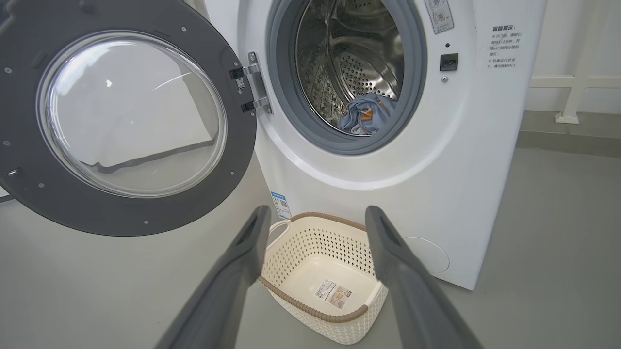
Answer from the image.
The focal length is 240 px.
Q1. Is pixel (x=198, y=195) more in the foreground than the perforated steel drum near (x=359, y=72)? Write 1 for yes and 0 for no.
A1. 1

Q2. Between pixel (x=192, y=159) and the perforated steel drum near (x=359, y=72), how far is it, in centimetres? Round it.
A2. 51 cm

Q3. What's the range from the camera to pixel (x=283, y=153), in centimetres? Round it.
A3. 61 cm

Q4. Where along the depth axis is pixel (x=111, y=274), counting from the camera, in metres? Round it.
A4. 0.76 m

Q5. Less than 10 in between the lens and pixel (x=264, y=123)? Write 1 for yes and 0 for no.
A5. 0

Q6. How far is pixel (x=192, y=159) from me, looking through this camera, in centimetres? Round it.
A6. 49 cm

